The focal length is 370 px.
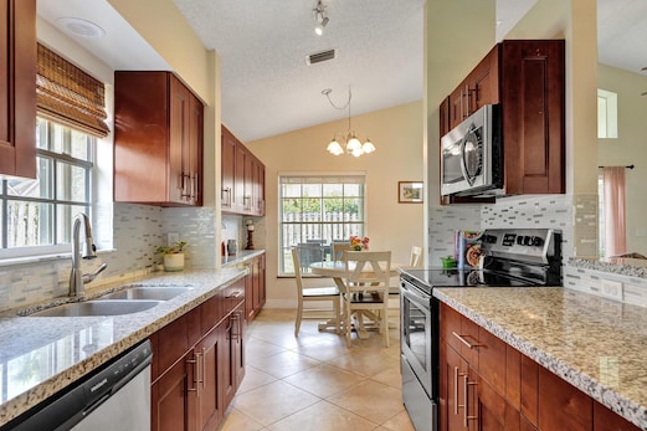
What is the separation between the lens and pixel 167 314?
139cm

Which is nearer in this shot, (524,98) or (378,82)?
(524,98)

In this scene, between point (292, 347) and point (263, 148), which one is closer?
point (292, 347)

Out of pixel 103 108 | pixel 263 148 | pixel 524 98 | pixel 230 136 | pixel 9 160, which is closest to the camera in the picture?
pixel 9 160

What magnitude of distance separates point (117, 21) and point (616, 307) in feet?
7.98

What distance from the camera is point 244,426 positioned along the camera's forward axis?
225 centimetres

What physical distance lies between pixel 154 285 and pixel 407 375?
5.39 feet

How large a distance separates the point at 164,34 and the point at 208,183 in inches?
43.1

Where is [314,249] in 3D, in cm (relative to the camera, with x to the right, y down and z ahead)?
(-13, 51, 559)

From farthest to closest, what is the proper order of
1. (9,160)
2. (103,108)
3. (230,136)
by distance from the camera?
1. (230,136)
2. (103,108)
3. (9,160)

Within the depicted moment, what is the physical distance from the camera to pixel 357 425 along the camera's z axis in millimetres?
2254

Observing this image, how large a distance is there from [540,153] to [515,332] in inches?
44.5

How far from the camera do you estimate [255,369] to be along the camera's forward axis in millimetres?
3111

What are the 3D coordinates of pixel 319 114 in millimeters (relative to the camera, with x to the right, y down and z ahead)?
(-46, -1382, 5004)

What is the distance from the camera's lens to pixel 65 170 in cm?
204

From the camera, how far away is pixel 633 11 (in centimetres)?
388

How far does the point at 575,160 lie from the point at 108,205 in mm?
2598

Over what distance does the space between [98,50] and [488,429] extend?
255 centimetres

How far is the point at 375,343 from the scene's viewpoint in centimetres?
376

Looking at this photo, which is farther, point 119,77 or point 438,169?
point 438,169

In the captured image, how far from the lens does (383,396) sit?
2609 millimetres

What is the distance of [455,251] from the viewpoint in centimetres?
270

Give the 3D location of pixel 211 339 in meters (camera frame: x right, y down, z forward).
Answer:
(-0.58, 0.65, 1.93)
